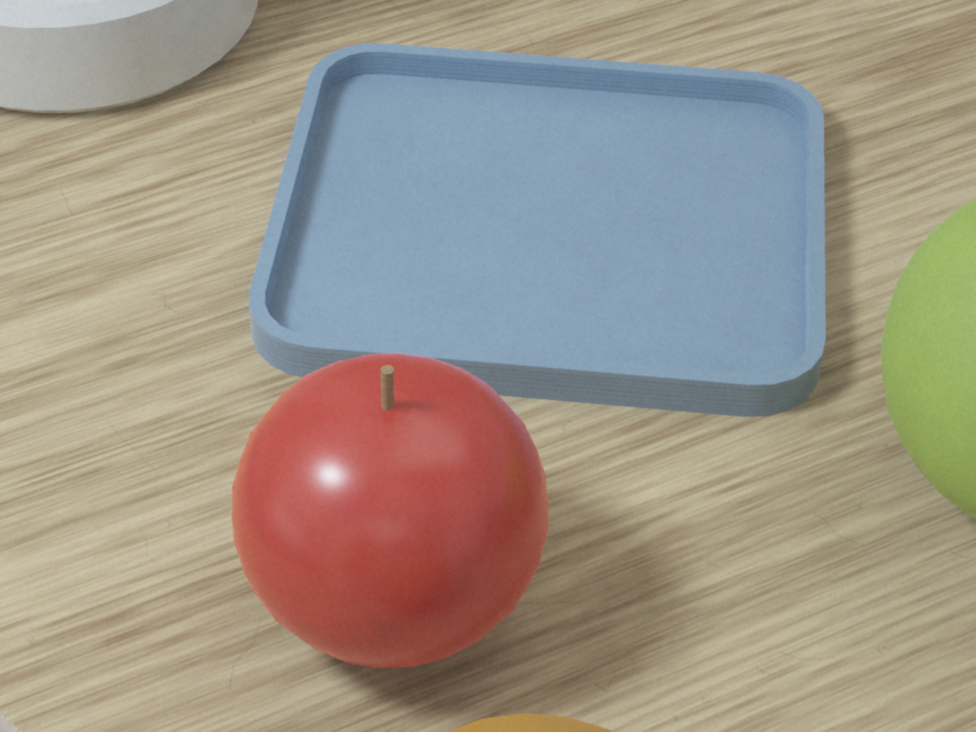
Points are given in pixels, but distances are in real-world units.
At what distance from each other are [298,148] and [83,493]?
0.394 ft

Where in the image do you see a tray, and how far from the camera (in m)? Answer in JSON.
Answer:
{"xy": [553, 228], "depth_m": 0.551}

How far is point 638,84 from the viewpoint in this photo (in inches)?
23.22

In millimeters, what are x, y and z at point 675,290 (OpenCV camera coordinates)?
(47, -19, 535)

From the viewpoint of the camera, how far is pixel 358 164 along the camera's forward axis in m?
0.57

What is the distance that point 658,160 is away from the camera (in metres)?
0.57

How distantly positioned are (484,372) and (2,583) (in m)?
0.12

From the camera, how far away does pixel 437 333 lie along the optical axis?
1.713ft

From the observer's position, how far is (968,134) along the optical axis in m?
0.59

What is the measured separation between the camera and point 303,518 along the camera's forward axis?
0.42m

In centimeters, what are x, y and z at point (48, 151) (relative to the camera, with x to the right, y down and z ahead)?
(-11.7, -5.7, 57.5)

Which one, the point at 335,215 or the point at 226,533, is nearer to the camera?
the point at 226,533

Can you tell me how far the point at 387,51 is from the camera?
591 mm

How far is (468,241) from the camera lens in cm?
54.7

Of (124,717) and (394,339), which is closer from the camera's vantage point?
(124,717)

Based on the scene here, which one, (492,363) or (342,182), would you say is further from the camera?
(342,182)

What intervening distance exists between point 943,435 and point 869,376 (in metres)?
0.07

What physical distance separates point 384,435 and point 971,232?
13.3 centimetres
